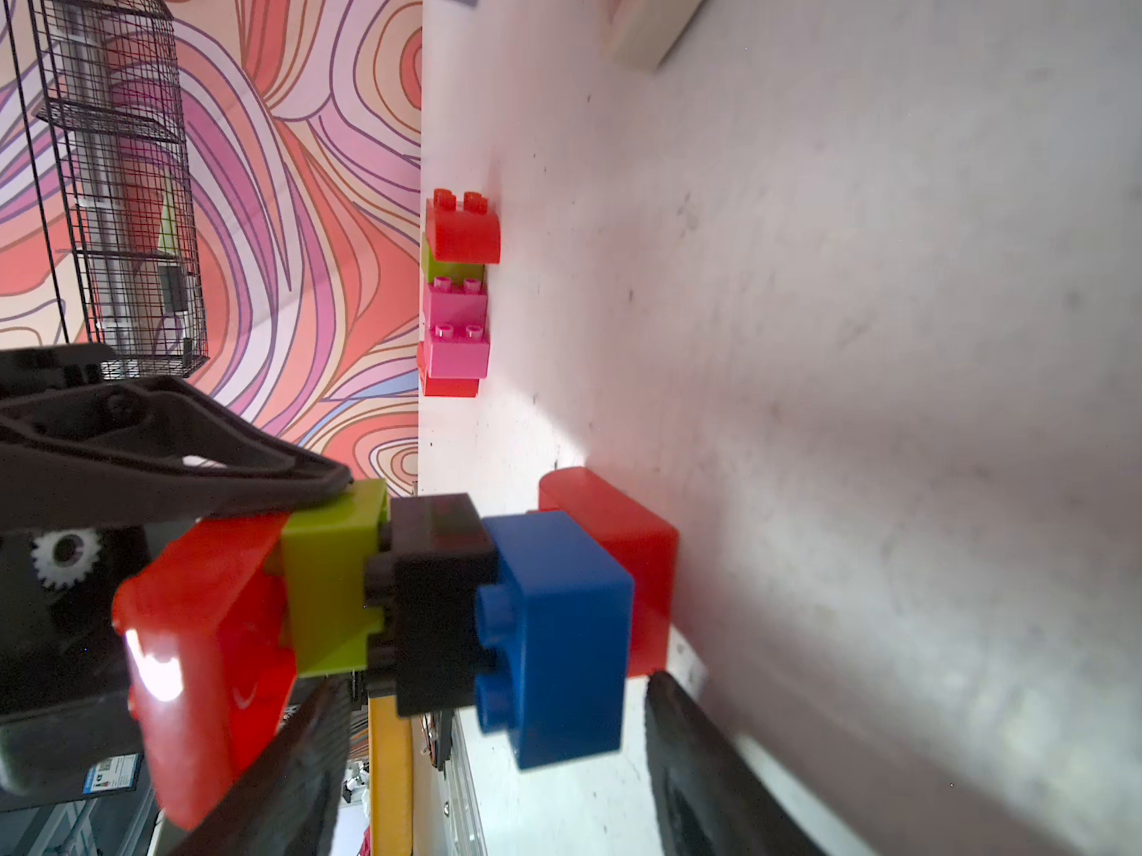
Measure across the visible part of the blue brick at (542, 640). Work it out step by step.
True size ≈ 2.5 cm
Edges: (481, 640), (629, 640)
Size in pixels = 629 - 481 = 148 px
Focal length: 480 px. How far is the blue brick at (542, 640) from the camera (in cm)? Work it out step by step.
Depth = focal length · true size / size in pixels = 480 · 2.5 / 148 = 8.1 cm
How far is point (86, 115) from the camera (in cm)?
53.6
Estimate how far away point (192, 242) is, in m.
0.591
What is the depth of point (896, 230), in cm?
5.7
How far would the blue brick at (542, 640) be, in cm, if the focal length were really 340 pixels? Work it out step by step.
Depth = focal length · true size / size in pixels = 340 · 2.5 / 148 = 5.7 cm
